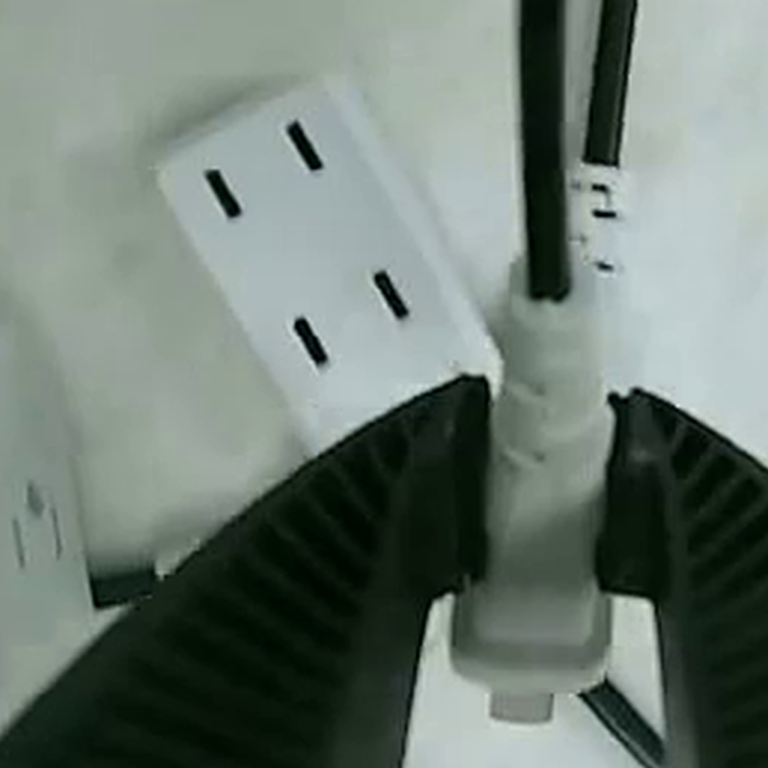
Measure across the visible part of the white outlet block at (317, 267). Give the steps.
Real span: about 3.2 cm
Edge pixels: (232, 316), (421, 208)
Apparent span = sqrt((421 - 232)^2 + (316 - 208)^2) = 218 px
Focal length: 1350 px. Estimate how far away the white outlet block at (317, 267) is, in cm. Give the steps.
Depth = focal length * real span / apparent span = 1350 * 3.2 / 218 = 19.8 cm
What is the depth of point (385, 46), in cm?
19.6
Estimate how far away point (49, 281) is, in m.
0.195
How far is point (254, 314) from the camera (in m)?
0.197
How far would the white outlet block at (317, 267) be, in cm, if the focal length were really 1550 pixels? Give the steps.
Depth = focal length * real span / apparent span = 1550 * 3.2 / 218 = 22.8 cm
